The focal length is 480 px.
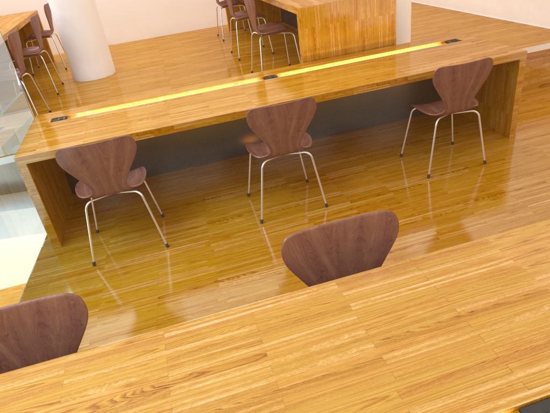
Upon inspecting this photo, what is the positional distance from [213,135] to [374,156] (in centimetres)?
119

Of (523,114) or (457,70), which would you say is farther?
(523,114)

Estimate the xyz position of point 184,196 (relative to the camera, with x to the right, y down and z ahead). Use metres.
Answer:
(-0.62, -0.07, 3.24)

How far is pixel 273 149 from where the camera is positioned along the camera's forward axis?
8.70 ft

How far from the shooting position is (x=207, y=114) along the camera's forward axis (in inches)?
109

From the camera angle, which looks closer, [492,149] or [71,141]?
[71,141]

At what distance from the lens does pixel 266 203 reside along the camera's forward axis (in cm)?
302

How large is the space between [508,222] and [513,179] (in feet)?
1.65

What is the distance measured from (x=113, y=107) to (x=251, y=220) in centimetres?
122

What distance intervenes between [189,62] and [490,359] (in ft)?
14.9

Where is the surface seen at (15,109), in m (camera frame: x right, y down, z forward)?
(-1.58, -0.59, 2.90)

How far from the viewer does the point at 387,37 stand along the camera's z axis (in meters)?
3.62

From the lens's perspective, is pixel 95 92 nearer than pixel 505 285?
No

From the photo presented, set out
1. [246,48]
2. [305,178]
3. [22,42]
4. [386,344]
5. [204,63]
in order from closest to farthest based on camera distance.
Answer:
[386,344]
[305,178]
[204,63]
[246,48]
[22,42]

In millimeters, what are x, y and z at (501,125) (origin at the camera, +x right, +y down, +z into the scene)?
(1637, -587, 3437)

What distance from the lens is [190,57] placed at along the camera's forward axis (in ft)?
17.1

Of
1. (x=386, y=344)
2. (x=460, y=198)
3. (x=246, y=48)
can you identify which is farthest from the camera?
(x=246, y=48)

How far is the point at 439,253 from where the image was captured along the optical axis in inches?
56.0

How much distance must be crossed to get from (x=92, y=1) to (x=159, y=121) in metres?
2.62

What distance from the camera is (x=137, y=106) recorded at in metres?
3.08

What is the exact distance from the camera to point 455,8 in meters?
5.68

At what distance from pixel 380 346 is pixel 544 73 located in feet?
13.0

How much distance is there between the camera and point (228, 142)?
361 cm
